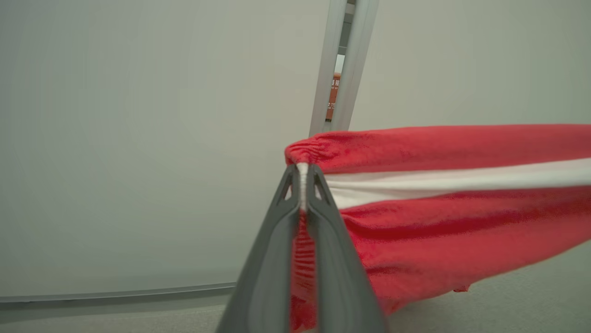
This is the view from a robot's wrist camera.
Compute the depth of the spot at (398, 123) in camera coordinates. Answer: 476 millimeters
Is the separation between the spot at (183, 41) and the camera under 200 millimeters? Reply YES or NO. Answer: NO
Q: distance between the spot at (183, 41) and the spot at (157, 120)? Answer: 144 millimeters
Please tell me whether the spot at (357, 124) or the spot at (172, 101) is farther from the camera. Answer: the spot at (357, 124)
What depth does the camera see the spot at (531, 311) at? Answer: 339 millimeters
